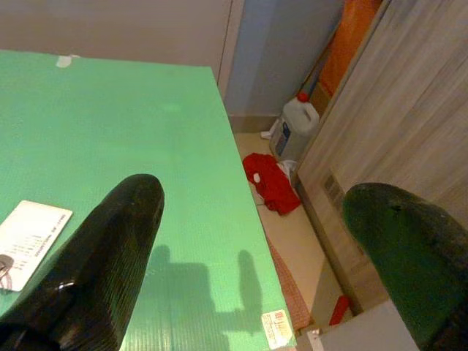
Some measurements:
[request] Can you work out the 3D position of the white plastic jug relative to the camera? Please use x right, y down, z forward and give the numbers in inches.
[reply] (8.2, -6.2, 38.0)
